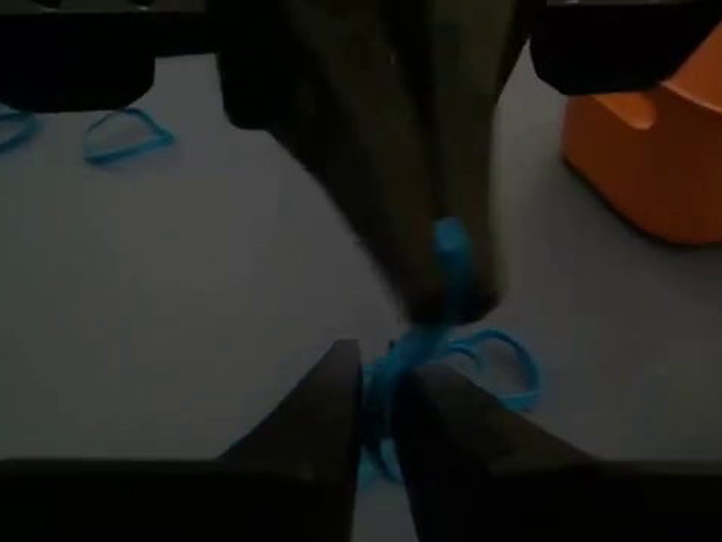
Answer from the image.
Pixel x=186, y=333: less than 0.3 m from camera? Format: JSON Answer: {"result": true}
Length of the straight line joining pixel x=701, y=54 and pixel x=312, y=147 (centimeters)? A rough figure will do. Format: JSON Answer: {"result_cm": 36}
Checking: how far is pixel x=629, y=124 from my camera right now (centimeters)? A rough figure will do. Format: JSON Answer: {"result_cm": 26}
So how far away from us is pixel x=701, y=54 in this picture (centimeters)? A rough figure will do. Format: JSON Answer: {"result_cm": 34}
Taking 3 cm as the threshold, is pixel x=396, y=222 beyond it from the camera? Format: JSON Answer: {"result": true}
